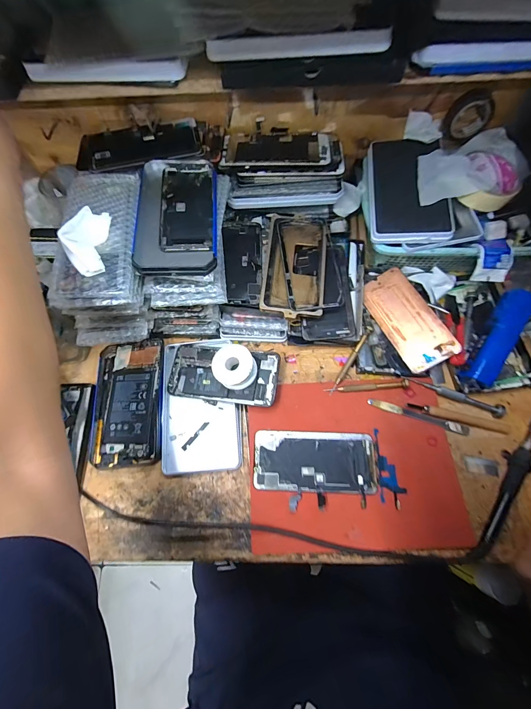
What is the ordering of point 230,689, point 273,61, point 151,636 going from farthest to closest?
point 151,636 → point 230,689 → point 273,61

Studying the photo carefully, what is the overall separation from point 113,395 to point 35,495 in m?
0.23

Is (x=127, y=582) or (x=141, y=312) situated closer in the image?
(x=141, y=312)

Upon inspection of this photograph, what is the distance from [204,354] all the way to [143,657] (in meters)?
0.94

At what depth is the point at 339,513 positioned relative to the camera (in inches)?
13.72

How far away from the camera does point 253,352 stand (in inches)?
16.25

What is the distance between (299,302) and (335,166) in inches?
7.78

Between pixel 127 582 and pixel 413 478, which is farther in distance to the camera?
pixel 127 582

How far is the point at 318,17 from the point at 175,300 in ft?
0.98

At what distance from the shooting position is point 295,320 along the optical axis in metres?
0.42

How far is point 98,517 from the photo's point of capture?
35.9 cm

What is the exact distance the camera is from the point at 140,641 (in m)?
0.80

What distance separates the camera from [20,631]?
5.34 inches

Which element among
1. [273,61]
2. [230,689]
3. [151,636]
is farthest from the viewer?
[151,636]

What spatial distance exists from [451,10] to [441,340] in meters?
0.32

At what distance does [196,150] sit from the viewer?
0.41 m

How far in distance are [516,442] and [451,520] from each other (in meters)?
0.13

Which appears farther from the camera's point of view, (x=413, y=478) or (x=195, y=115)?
(x=195, y=115)

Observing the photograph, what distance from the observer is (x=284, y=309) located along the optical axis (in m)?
0.40

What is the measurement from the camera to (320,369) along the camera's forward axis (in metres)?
0.43

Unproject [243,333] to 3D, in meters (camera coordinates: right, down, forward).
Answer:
(-0.033, -0.030, 0.438)

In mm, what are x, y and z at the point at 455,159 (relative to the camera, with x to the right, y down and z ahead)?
(252, -259, 409)

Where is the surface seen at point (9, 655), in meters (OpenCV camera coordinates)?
(-0.119, 0.139, 0.129)
